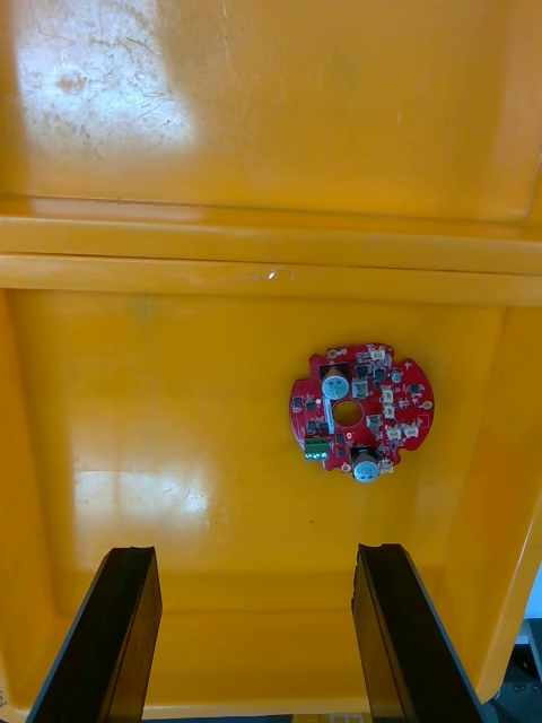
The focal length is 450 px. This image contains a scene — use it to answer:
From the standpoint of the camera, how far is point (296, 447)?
0.984 feet

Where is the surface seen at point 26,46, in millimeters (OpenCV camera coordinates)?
(-114, -148, 213)

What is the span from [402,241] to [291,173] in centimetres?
8.2

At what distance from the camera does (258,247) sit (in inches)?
7.52

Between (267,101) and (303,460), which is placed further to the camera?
(303,460)

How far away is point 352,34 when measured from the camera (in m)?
0.220

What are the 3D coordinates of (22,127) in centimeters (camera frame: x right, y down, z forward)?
(-12.2, -11.4, 22.5)

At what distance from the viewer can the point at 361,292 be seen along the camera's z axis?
199 mm

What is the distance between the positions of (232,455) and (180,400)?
2.09 inches

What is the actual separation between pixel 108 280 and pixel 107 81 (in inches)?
4.27

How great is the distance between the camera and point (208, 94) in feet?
0.738

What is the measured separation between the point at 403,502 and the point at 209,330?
190mm

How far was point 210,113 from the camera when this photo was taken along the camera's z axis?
228mm

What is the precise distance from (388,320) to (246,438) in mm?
119

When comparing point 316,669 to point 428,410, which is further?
point 316,669

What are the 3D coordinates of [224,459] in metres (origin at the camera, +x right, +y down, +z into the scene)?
(-0.024, 0.073, 0.299)

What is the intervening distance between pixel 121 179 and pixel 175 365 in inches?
4.33

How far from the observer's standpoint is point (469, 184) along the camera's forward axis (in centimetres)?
24.8

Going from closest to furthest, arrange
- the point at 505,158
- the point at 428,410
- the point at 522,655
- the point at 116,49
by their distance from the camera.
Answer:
the point at 116,49, the point at 505,158, the point at 428,410, the point at 522,655

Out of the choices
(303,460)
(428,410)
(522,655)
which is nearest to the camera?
(428,410)

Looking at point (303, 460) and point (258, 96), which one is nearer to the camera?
point (258, 96)

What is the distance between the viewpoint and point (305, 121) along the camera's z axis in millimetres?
232

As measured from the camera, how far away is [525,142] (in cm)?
24.3
